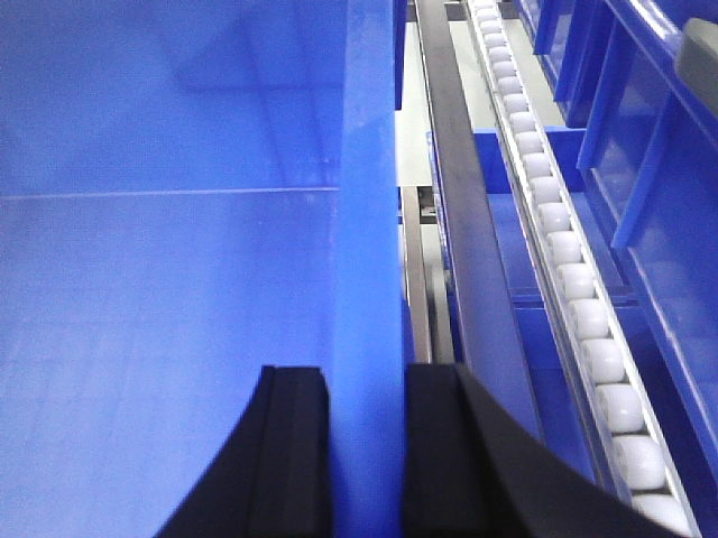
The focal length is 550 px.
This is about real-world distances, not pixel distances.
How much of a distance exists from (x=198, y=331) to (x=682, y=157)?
0.306 meters

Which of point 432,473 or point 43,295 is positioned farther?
point 43,295

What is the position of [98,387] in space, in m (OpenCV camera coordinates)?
(-0.127, 0.066, 0.274)

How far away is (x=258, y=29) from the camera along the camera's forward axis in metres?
0.272

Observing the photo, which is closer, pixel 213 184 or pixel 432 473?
pixel 432 473

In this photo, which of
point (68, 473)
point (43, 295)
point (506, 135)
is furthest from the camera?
point (506, 135)

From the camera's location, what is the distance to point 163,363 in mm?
278

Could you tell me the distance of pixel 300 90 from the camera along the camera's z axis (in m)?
0.309

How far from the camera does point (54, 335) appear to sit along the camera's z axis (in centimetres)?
30.0

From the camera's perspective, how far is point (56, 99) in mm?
305

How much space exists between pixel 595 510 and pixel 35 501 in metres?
0.296

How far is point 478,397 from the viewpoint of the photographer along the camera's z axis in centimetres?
9.5

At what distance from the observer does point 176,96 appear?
306 millimetres

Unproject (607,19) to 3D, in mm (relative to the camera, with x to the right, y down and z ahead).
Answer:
(222, -207, 496)

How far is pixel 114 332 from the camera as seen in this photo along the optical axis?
289mm

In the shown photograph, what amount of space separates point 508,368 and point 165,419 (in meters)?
0.187

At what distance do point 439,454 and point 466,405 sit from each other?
0.42 inches

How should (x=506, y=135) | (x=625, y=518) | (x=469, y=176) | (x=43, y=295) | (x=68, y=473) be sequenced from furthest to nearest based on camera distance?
(x=506, y=135) → (x=469, y=176) → (x=43, y=295) → (x=68, y=473) → (x=625, y=518)

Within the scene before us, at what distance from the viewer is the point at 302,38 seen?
0.277 metres

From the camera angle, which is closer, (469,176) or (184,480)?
(184,480)

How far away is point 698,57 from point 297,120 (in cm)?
20.7

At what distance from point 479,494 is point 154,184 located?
0.940ft

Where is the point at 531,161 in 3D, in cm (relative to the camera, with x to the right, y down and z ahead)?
(15.7, -8.2, 50.5)
